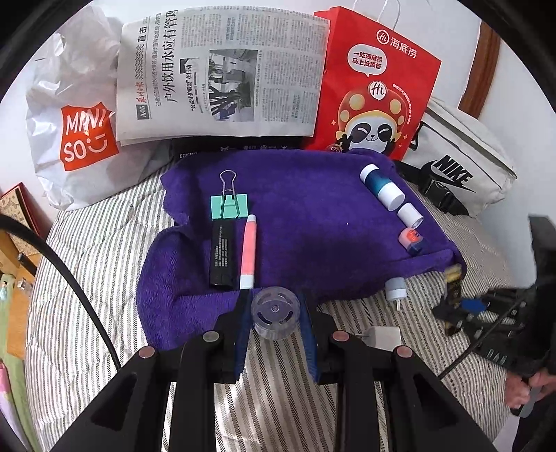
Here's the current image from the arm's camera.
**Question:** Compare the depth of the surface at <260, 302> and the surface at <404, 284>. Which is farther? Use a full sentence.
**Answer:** Out of the surface at <260, 302> and the surface at <404, 284>, the one further from the camera is the surface at <404, 284>.

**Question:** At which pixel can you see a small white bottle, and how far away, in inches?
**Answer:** <395, 288>, 7.4 in

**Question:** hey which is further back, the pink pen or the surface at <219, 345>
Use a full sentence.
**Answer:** Out of the pink pen and the surface at <219, 345>, the one further from the camera is the pink pen.

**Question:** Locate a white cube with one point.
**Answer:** <384, 337>

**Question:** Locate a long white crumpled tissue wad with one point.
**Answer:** I don't see the long white crumpled tissue wad anywhere in the frame.

